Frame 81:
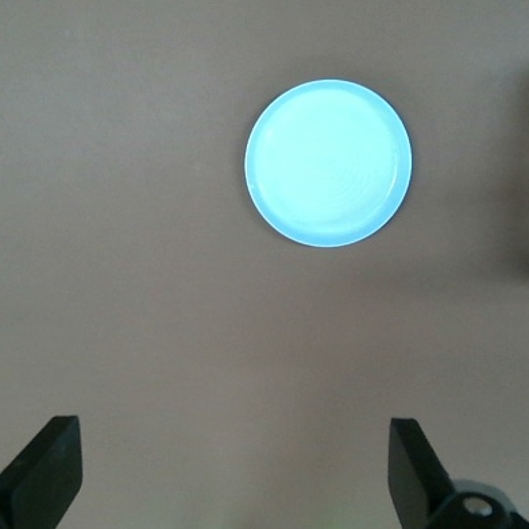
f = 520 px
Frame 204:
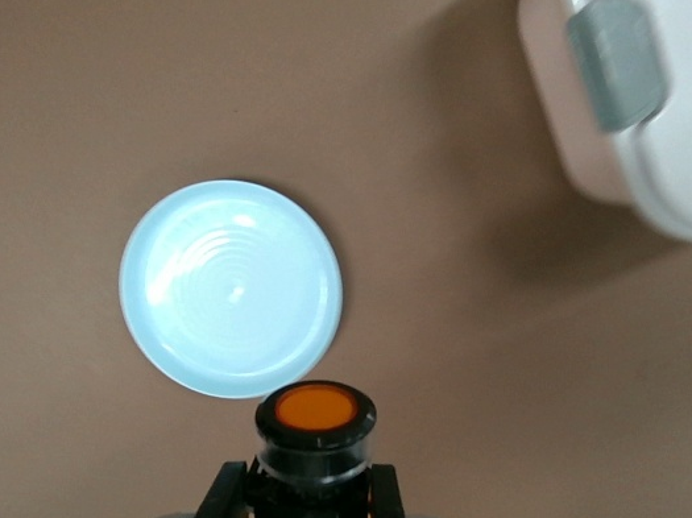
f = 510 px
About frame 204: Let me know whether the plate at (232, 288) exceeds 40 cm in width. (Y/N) N
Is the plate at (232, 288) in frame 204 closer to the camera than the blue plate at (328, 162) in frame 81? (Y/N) Y
